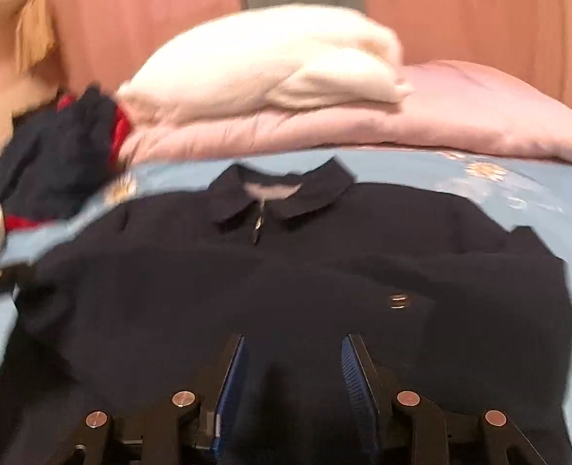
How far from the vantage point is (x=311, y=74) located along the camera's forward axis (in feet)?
1.268

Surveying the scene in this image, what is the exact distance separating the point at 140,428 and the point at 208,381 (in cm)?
2.6

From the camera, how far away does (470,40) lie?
2.536 feet

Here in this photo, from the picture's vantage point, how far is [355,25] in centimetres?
37.6

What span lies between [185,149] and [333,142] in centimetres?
24.5

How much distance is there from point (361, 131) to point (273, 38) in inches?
7.67

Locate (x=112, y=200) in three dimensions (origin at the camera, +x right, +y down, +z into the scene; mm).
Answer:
(-301, -63, 464)

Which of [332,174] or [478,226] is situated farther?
[332,174]

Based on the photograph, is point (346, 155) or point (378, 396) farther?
point (346, 155)

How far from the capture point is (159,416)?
6.4 centimetres

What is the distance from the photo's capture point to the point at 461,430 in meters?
0.059

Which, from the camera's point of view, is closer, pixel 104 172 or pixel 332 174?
pixel 332 174

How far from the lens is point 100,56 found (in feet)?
3.256

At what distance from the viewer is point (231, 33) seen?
0.417 meters

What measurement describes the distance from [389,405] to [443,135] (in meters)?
0.417

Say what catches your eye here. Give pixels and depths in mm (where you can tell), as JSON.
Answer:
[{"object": "navy jacket", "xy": [296, 272]}, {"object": "pink quilt", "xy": [442, 131], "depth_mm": 382}]

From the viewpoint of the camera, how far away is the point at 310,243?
278 millimetres

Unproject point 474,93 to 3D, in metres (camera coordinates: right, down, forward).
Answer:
(0.373, -0.295, 0.480)
